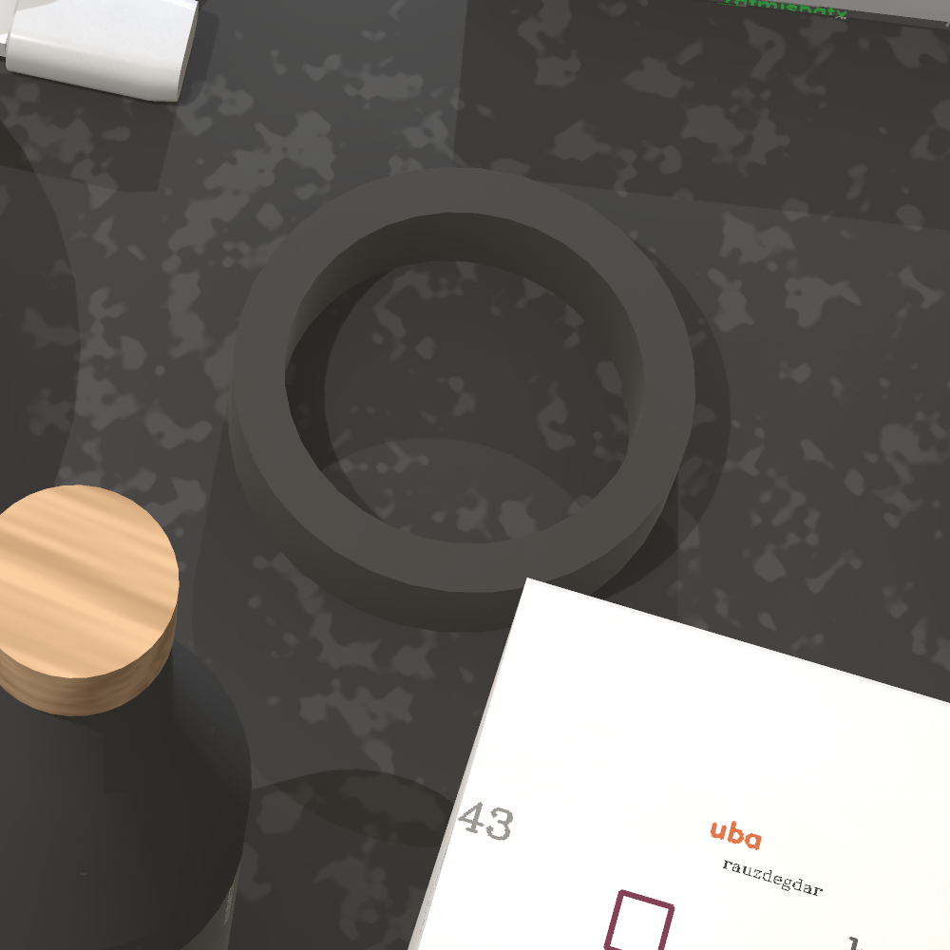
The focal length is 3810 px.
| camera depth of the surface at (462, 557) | 78.3 cm. |
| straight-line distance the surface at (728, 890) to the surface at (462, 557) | 31.6 cm. |
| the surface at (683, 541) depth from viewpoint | 81.6 cm. |
